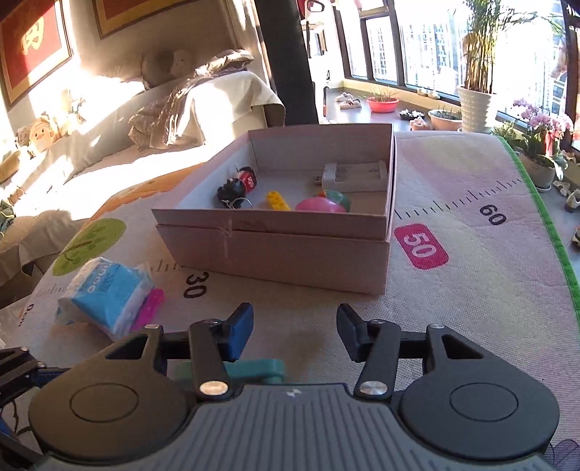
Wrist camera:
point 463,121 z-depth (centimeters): 148.6
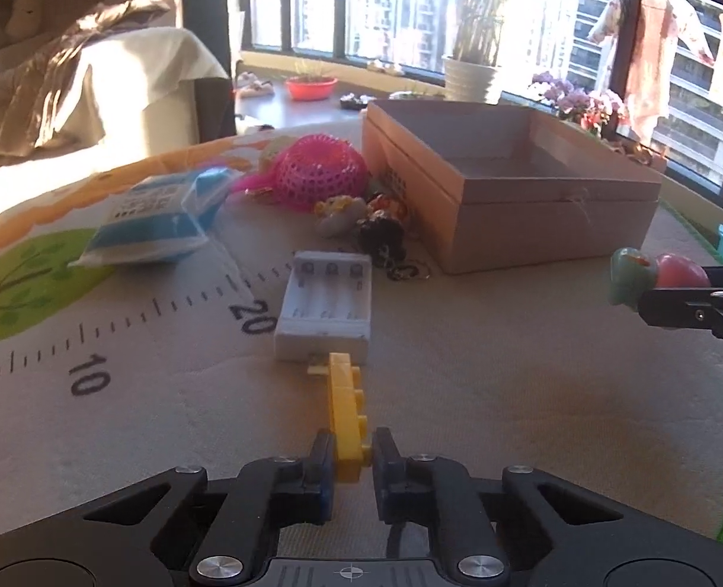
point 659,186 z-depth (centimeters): 29.7
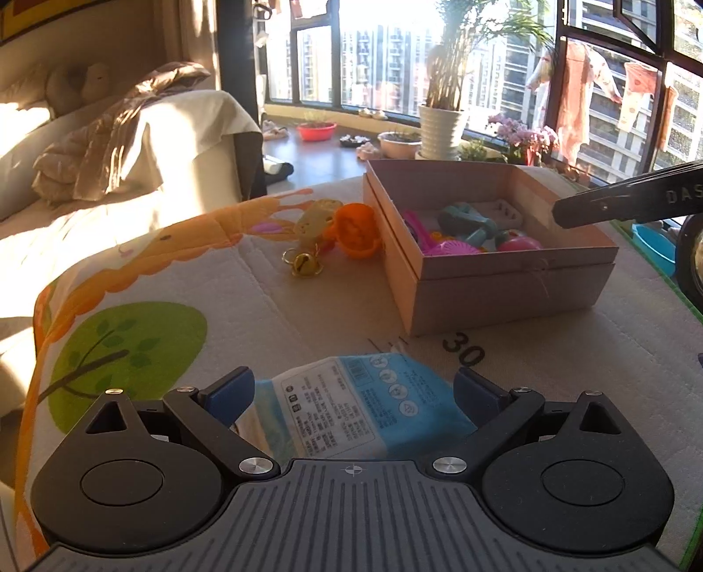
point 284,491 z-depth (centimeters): 5.2
